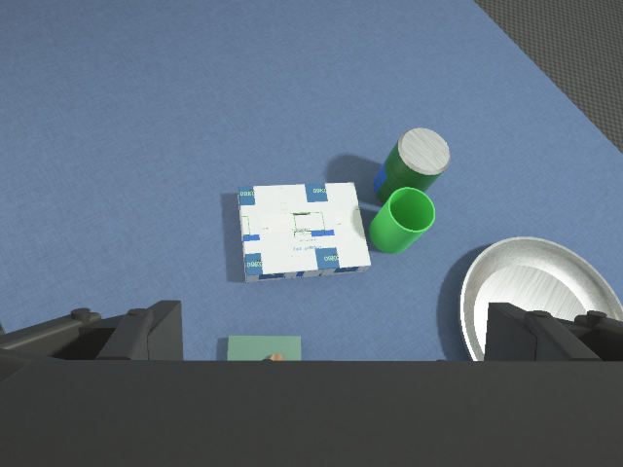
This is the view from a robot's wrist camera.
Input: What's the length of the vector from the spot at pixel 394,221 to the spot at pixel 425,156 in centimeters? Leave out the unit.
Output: 10
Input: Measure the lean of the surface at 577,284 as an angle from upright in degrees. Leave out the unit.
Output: 66
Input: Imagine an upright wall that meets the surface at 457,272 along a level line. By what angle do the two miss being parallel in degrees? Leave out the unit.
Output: 90
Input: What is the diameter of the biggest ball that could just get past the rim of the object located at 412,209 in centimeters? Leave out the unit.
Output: 6
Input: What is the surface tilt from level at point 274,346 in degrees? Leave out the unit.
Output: 0
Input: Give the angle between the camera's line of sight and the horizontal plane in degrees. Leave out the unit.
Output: 65
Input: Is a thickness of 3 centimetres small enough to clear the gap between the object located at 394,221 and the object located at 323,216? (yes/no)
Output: No
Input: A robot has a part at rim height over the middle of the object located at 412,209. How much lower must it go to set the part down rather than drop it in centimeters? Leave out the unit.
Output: 8
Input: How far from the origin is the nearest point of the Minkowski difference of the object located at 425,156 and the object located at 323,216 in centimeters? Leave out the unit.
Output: 4
